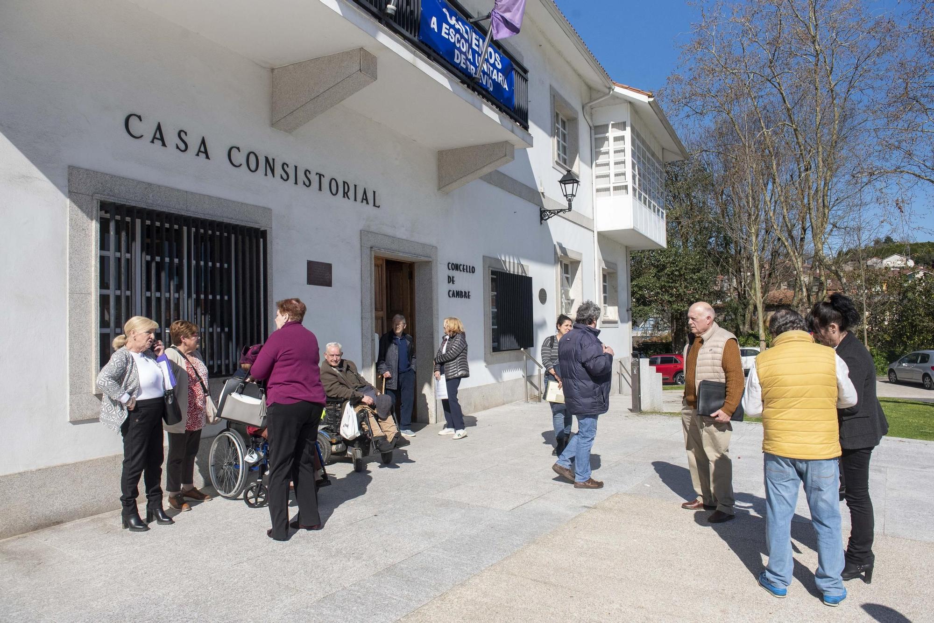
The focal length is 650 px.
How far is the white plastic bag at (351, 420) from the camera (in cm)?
623.8
